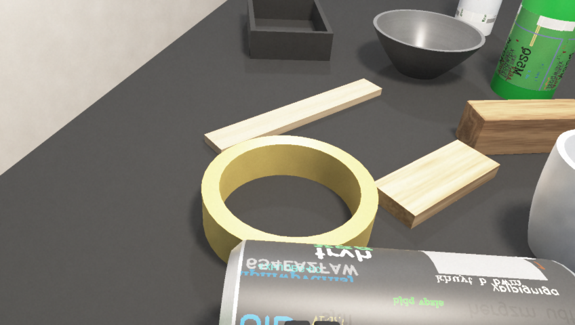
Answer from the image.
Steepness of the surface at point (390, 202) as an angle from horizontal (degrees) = 89
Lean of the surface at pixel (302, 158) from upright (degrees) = 0
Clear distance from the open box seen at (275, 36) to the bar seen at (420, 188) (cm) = 16
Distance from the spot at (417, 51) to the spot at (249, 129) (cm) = 16
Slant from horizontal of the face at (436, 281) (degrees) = 4
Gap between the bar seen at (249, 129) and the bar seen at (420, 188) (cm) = 8
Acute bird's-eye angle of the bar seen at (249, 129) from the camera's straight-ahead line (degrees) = 47
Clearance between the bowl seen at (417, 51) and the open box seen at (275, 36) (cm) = 4
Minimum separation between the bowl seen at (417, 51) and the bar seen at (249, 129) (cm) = 3
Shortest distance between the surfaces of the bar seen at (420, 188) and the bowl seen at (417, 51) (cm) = 9
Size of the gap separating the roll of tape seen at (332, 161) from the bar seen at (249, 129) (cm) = 2
